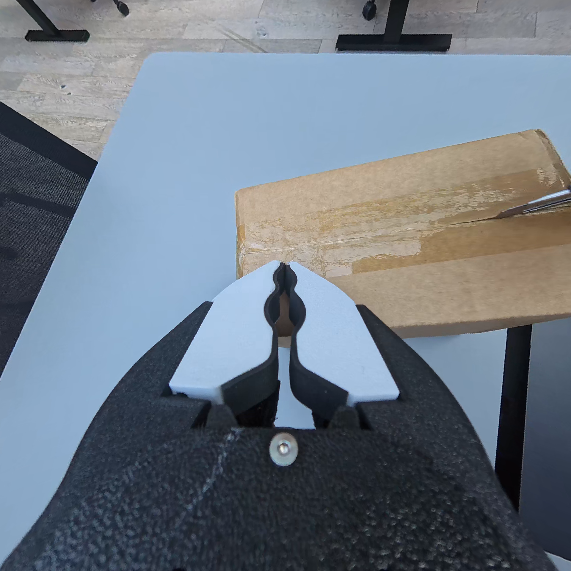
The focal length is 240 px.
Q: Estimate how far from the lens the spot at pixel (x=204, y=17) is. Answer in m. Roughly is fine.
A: 1.56 meters
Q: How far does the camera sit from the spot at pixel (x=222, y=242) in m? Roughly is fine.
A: 0.31 meters
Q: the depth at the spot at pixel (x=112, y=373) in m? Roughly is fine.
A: 0.30 meters
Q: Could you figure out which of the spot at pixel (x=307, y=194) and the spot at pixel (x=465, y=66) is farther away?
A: the spot at pixel (x=465, y=66)
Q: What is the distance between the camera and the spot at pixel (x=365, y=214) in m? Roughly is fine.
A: 0.14 meters
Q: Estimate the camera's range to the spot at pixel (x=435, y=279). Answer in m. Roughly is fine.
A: 0.13 meters
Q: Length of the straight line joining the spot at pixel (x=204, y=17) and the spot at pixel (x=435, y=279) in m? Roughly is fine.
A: 2.33 meters
